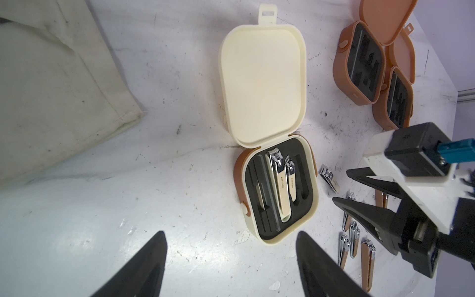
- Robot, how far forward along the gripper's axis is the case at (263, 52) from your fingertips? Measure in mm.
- The case at (263, 52) is 129mm ahead.
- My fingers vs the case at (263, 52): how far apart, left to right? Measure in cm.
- About 2.9cm right, I think.
